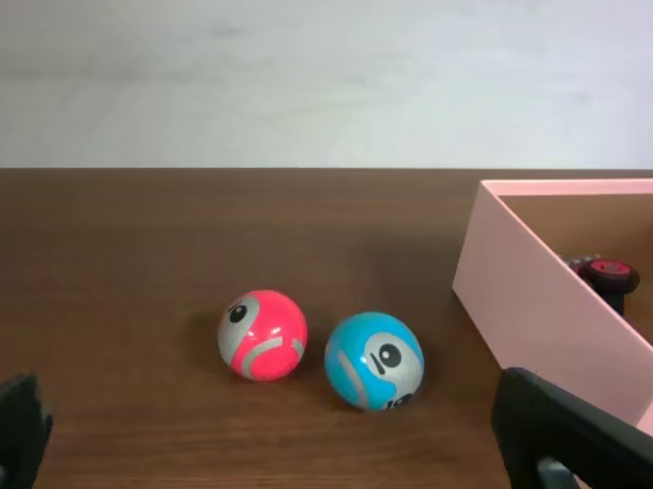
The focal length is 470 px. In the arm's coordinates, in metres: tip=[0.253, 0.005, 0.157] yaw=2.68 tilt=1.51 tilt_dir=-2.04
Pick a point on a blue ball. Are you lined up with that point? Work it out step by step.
Blue ball: at (375, 359)
Where the gripper would land if lowered vertically: below the picture
Error right in the picture: about 0.060 m
Error up in the picture: about 0.129 m
Picture right, in the arm's axes = (cos(yaw), sin(yaw)) = (cos(2.68), sin(2.68)) = (-0.895, 0.445)
Picture up, in the arm's axes = (-sin(yaw), cos(yaw)) = (-0.445, -0.895)
Move = error right * picture right + error up * picture up = 0.060 * (-0.895, 0.445) + 0.129 * (-0.445, -0.895) = (-0.111, -0.089) m
New position = tip + move = (0.253, 0.005) + (-0.111, -0.089) = (0.142, -0.084) m
Length of the move = sqrt((-0.111)^2 + (-0.089)^2) = 0.142 m
Lined up (within 0.02 m)? 0.142 >= 0.02, so no
